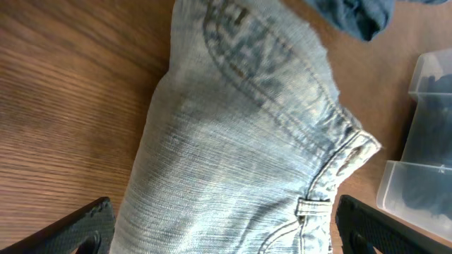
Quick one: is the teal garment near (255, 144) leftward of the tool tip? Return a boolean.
False
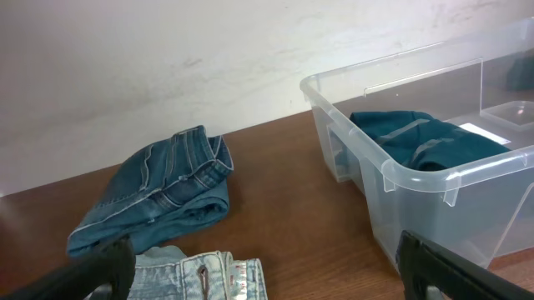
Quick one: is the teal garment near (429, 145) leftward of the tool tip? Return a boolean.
False
